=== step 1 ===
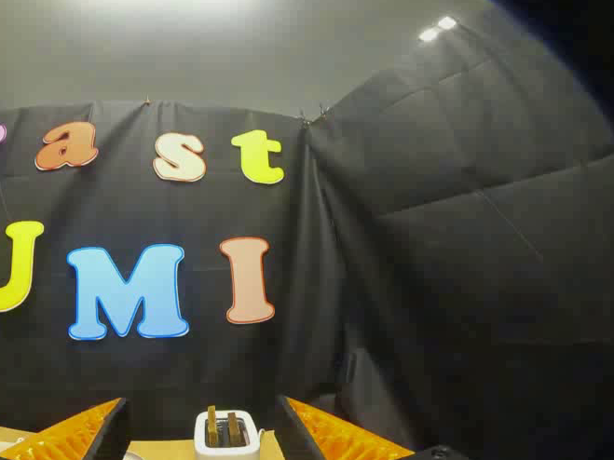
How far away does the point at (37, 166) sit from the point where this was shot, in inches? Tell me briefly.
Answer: The depth at the point at (37, 166) is 27.3 inches.
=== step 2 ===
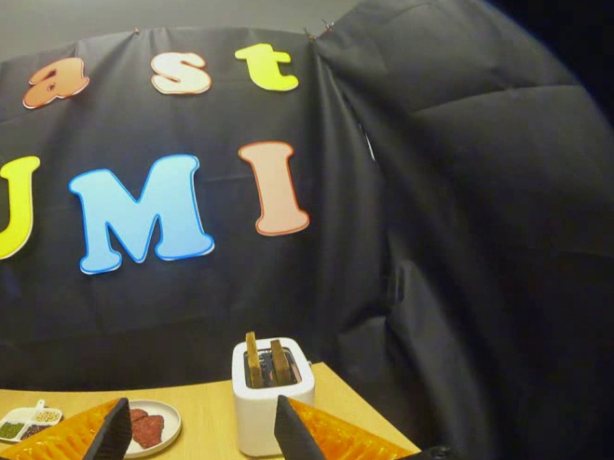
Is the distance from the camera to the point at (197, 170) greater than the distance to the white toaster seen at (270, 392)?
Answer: yes
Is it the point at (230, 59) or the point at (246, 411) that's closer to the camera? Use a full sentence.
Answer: Between the point at (230, 59) and the point at (246, 411), the lens is nearest to the point at (246, 411).
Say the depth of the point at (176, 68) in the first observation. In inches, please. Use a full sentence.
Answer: The picture puts the point at (176, 68) in the first observation at a depth of 74.9 inches.
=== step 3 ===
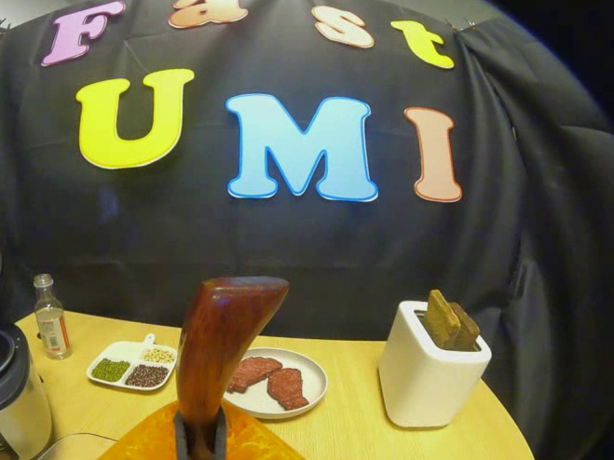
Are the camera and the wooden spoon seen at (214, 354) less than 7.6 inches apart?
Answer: yes
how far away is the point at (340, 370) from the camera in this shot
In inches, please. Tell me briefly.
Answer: The point at (340, 370) sits 21.2 inches from the camera.
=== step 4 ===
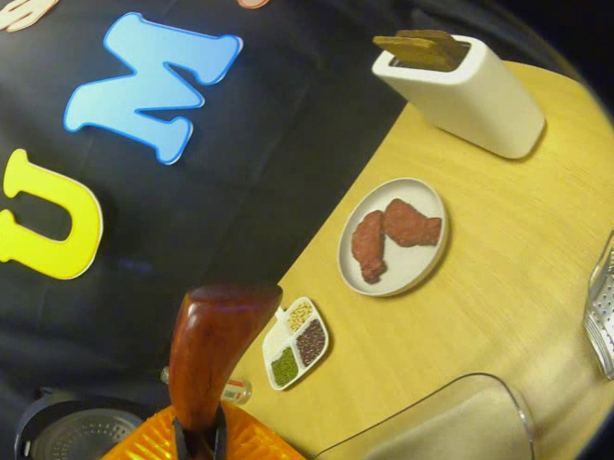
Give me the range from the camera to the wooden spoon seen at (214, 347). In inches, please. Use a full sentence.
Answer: By my estimate, the wooden spoon seen at (214, 347) is 3.2 inches from the camera.
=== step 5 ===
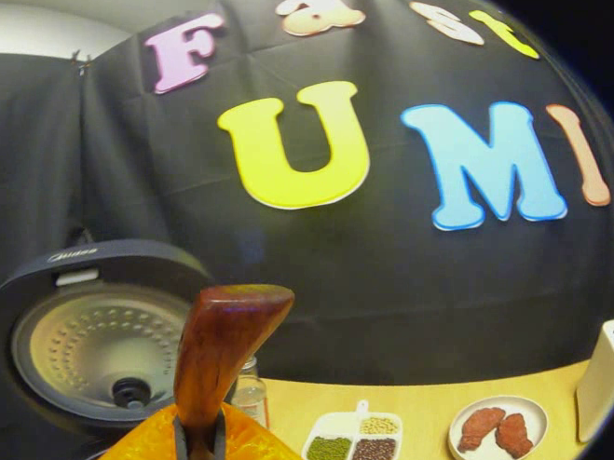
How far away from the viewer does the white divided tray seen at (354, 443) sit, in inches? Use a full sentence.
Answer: Seen from the camera, the white divided tray seen at (354, 443) lies at a depth of 14.6 inches.
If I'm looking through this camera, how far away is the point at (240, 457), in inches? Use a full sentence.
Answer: From the lens, the point at (240, 457) is about 2.8 inches away.
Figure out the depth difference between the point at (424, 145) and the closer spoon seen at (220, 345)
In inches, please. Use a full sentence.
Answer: The front-to-back separation from the spoon seen at (220, 345) back to the point at (424, 145) is 21.0 inches.
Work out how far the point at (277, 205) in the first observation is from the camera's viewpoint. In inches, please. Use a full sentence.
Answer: The range from the camera to the point at (277, 205) in the first observation is 42.9 inches.
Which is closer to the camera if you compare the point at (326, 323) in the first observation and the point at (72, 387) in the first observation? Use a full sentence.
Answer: Between the point at (326, 323) in the first observation and the point at (72, 387) in the first observation, the one that comes first in depth is the point at (72, 387) in the first observation.
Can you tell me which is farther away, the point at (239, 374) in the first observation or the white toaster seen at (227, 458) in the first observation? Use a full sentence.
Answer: Of the point at (239, 374) in the first observation and the white toaster seen at (227, 458) in the first observation, the one with the larger depth is the point at (239, 374) in the first observation.
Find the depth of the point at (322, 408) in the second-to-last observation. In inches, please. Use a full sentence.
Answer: The point at (322, 408) in the second-to-last observation has a depth from the camera of 15.5 inches.
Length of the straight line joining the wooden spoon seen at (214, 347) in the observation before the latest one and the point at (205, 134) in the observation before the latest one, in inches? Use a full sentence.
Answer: From the wooden spoon seen at (214, 347) in the observation before the latest one to the point at (205, 134) in the observation before the latest one it is 23.4 inches.
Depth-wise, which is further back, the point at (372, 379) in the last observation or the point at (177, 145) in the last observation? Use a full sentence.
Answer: Of the pair the point at (372, 379) in the last observation and the point at (177, 145) in the last observation, the one farther out is the point at (177, 145) in the last observation.
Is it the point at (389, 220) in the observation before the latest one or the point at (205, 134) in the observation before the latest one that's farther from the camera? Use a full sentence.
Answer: As for the point at (389, 220) in the observation before the latest one and the point at (205, 134) in the observation before the latest one, the farther away is the point at (205, 134) in the observation before the latest one.
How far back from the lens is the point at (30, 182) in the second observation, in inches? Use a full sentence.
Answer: By my estimate, the point at (30, 182) in the second observation is 21.4 inches from the camera.
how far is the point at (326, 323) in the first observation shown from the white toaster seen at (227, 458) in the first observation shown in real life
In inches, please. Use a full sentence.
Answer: The distance from the white toaster seen at (227, 458) in the first observation shown to the point at (326, 323) in the first observation shown is 25.1 inches.
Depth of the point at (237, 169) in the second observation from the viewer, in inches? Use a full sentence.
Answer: Looking through the camera, the point at (237, 169) in the second observation is about 31.9 inches away.
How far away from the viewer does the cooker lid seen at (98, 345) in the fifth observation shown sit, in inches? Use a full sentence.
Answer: The cooker lid seen at (98, 345) in the fifth observation shown is at a depth of 7.1 inches.
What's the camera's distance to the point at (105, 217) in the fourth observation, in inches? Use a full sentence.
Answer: The distance between the lens and the point at (105, 217) in the fourth observation is 22.2 inches.
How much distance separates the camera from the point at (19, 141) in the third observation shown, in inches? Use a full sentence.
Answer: The depth of the point at (19, 141) in the third observation shown is 21.6 inches.
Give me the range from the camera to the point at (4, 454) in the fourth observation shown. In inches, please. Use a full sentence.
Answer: Along the camera's viewing axis, the point at (4, 454) in the fourth observation shown is 10.6 inches out.
